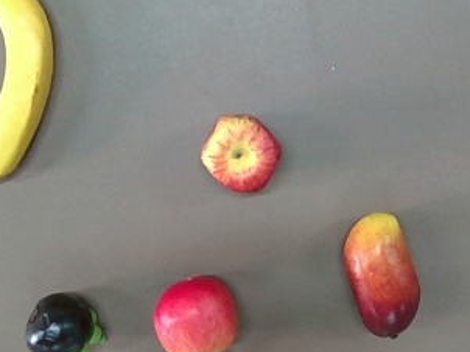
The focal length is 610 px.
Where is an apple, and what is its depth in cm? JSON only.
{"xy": [240, 154], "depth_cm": 51.9}
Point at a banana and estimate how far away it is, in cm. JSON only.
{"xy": [22, 19], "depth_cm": 51.9}
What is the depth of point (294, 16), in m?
0.556
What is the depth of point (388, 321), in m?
0.570
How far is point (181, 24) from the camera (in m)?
0.553
